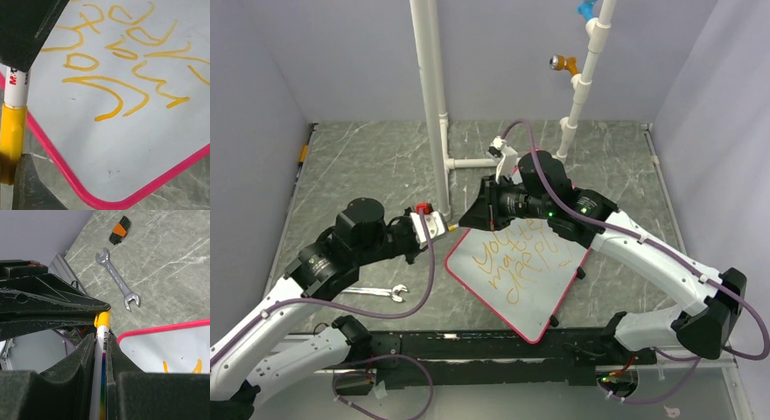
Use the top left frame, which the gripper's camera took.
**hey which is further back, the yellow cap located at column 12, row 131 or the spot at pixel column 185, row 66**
The spot at pixel column 185, row 66

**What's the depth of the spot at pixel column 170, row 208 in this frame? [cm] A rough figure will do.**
Approx. 37 centimetres

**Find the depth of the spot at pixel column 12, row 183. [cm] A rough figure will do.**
Approx. 10 centimetres

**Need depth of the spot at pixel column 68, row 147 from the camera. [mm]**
Approx. 219 millimetres

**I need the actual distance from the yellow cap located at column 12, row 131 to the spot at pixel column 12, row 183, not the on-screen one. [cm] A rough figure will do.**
Approx. 3 centimetres

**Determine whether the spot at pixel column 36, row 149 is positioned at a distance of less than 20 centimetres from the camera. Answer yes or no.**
No

